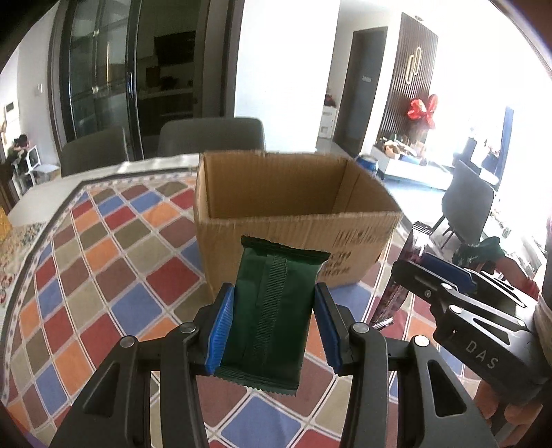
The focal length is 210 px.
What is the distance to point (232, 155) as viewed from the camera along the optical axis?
0.272m

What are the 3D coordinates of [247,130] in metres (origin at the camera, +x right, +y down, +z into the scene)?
(-0.087, -0.352, 0.658)

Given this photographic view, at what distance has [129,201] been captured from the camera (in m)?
0.420

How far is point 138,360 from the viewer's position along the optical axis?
56mm

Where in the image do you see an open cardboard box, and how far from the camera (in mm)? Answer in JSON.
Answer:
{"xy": [293, 220], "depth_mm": 183}

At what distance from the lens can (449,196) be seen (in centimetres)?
106.3

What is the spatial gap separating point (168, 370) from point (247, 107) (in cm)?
142.3

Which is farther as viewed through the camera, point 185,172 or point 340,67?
point 340,67

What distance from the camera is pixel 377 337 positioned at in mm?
67

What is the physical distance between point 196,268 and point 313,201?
0.224 m

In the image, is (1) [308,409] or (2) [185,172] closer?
(1) [308,409]

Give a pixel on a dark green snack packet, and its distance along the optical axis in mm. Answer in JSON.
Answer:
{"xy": [272, 310], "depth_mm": 110}

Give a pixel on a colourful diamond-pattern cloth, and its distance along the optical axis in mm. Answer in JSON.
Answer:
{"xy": [103, 262], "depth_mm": 287}

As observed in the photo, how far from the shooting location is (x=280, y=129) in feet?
4.364

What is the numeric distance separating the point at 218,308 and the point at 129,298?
0.254 meters

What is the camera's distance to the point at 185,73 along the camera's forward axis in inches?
91.97

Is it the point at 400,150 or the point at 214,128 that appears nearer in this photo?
the point at 214,128

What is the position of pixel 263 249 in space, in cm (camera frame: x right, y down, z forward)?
(-0.6, 0.9, 12.2)

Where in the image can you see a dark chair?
(469,206)

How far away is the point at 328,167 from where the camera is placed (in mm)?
318

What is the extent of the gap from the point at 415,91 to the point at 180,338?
2.988 meters
